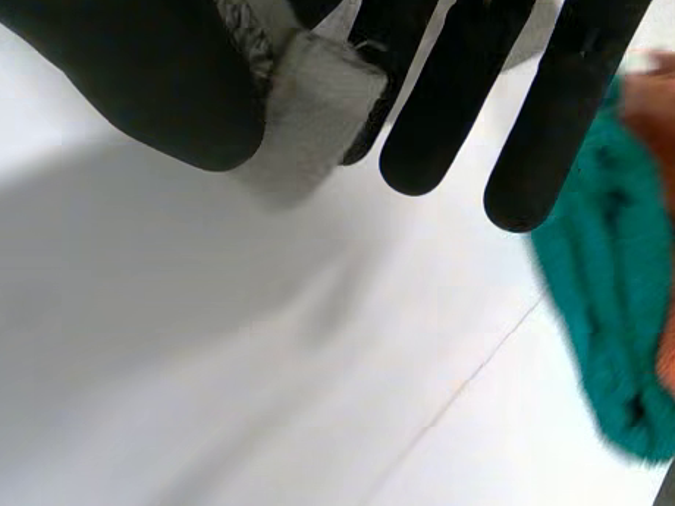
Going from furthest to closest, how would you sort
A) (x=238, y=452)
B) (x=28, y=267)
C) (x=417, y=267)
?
(x=417, y=267)
(x=238, y=452)
(x=28, y=267)

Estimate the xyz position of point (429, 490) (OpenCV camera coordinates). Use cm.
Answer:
(4.9, 12.6, 31.6)

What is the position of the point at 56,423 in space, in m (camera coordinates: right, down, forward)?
(-0.107, 0.064, 0.224)

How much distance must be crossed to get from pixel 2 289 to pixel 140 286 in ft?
0.165

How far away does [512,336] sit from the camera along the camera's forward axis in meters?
0.356

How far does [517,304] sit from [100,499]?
0.248 m

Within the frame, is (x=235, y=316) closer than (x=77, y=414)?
No

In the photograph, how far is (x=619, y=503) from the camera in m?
0.401

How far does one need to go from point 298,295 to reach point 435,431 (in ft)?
0.366

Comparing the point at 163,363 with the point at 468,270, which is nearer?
the point at 163,363

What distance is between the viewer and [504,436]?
0.347 m

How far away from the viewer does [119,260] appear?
9.35 inches

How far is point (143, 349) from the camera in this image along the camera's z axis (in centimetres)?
24.2

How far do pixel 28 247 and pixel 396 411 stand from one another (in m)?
0.192

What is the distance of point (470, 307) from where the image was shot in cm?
33.9

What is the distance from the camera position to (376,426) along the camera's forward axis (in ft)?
0.986

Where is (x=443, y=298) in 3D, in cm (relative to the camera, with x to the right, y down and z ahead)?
(6.0, 2.5, 32.9)

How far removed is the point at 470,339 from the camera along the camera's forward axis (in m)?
0.338

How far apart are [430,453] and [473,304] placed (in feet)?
0.282

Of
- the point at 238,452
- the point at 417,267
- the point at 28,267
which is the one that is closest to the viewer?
the point at 28,267

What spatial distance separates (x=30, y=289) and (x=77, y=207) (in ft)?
0.117

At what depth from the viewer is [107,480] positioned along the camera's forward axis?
0.232 meters

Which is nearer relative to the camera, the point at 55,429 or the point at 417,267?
the point at 55,429
